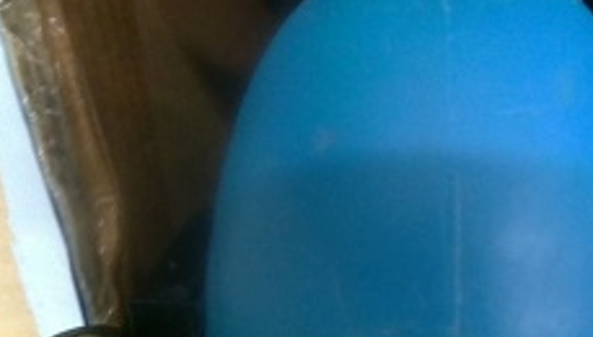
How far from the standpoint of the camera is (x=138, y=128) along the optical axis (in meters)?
0.076

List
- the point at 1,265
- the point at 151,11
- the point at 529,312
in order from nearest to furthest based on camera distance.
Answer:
1. the point at 529,312
2. the point at 151,11
3. the point at 1,265

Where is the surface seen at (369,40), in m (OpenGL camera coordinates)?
(0.009, 0.016, -0.071)

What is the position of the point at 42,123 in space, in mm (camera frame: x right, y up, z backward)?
(-30, 5, -70)

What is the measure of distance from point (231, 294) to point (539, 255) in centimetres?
3.8

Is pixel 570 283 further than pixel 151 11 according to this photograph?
No

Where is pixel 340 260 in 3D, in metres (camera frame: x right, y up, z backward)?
(0.005, -0.011, -0.065)

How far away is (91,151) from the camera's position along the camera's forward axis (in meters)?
0.071

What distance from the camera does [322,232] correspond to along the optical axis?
0.066 m

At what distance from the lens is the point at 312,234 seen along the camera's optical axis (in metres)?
0.066

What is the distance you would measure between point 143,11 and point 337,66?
2.9 centimetres

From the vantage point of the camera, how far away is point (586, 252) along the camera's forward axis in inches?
2.46

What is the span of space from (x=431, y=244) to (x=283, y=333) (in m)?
0.020

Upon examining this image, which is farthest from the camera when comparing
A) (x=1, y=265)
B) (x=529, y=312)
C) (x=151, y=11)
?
(x=1, y=265)

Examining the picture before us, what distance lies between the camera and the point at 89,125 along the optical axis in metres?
0.074

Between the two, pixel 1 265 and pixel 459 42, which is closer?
pixel 459 42

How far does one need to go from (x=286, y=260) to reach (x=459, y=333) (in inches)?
0.86

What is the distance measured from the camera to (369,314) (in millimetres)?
63

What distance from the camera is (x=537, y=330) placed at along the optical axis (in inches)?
2.36

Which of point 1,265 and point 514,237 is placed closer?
point 514,237

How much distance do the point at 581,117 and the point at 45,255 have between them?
25.7 centimetres

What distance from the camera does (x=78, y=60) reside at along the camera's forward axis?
0.240 ft
